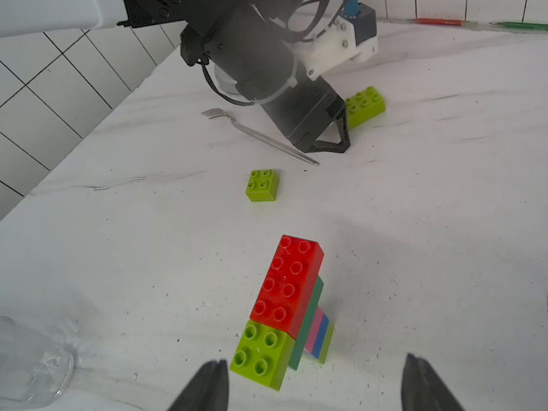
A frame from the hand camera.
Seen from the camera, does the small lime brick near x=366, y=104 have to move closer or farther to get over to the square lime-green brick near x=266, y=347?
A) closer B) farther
A
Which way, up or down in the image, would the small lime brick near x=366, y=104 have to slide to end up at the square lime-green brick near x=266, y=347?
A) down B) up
A
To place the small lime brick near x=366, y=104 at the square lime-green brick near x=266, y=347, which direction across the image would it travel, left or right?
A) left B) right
A
